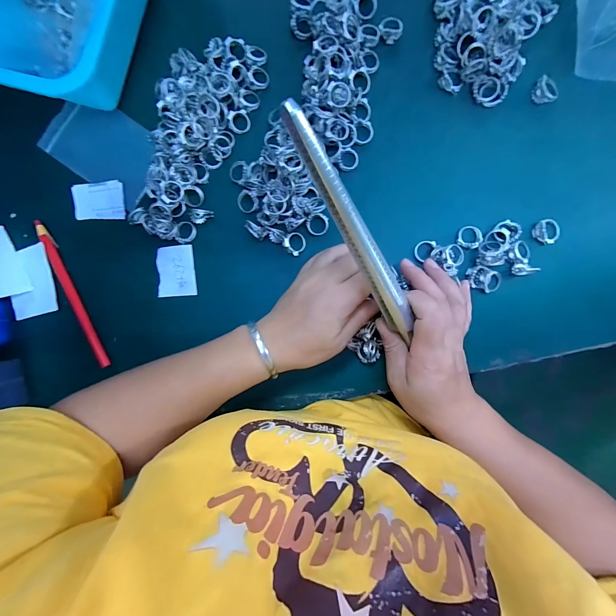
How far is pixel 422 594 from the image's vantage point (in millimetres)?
139

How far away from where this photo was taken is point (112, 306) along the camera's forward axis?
322 mm

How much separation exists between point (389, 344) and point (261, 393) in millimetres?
134

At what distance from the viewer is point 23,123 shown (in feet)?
1.02

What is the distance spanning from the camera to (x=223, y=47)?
30.3 cm

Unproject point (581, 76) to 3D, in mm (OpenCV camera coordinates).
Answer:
(265, -224, 294)

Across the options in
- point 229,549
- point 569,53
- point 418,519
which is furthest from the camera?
point 569,53

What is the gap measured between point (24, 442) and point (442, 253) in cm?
34.2

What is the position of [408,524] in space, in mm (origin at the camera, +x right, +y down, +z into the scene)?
(56, 120, 169)

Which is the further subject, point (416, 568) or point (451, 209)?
point (451, 209)

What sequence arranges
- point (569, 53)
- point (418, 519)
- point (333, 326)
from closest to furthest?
point (418, 519)
point (333, 326)
point (569, 53)

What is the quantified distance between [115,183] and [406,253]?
0.31 meters

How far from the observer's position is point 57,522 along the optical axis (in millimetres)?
151

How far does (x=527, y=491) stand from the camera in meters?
0.24

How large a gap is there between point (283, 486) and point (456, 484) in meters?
0.11

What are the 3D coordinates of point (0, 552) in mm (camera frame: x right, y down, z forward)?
(-128, 102, 126)

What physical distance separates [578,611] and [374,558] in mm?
89

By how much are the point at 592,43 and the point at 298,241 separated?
340 millimetres

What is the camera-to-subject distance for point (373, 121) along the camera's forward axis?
0.31 meters

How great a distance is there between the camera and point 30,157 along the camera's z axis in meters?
0.32

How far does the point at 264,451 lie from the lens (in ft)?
0.62

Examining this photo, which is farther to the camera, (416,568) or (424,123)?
(424,123)

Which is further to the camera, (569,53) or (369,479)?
(569,53)
